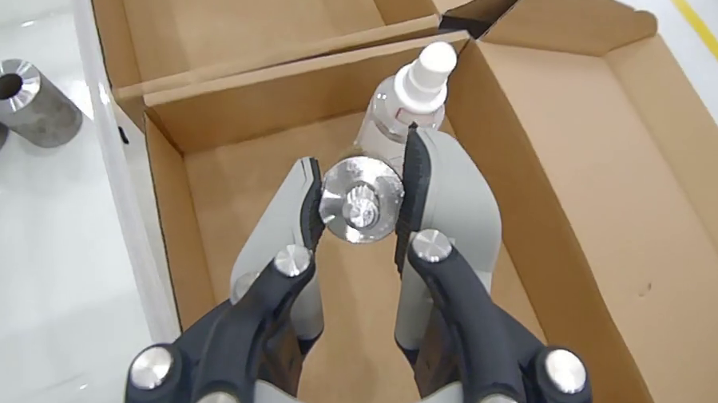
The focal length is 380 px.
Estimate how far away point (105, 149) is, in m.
0.170
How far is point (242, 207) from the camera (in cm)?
26.3
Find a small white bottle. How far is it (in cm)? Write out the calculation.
Location: (408, 97)
Edges: (379, 84), (443, 119)
Size in the image = √((443 − 379)² + (119 − 84)²) = 73 px
True size ≈ 3.7 cm
Distance = focal length × true size ÷ size in the image = 380 × 3.7 ÷ 73 = 19.3 cm
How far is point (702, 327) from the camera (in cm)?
26.2
